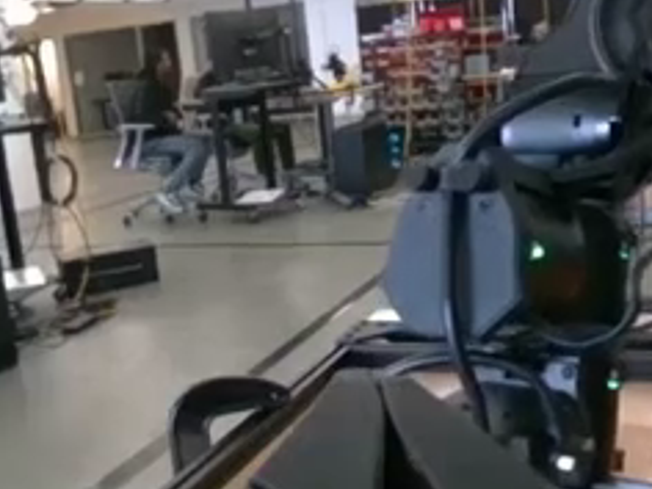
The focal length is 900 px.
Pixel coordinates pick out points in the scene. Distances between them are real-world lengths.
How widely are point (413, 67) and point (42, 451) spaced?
340.6 centimetres

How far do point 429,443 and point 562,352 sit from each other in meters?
0.315

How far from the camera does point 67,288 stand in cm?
459.4

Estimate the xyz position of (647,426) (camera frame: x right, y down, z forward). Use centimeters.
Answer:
(24.2, 13.8, 67.6)

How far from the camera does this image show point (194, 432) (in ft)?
2.362

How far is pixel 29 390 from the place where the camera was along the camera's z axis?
11.557 feet

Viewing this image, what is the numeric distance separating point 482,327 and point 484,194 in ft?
0.182

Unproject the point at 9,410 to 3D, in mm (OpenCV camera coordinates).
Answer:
(-1206, 632, 3339)

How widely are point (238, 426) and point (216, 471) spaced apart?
0.062m

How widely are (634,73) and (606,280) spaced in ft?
0.345

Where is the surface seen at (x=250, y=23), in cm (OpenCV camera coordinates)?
(-46.7, -133.3, 545.1)

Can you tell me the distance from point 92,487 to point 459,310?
2.503 meters

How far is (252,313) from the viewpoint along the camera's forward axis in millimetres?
4320

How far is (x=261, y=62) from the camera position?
5.526m

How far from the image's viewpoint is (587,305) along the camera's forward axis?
0.388 m

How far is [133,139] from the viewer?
5.547 m

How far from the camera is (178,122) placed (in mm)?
5617

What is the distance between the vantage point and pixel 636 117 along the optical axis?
413mm
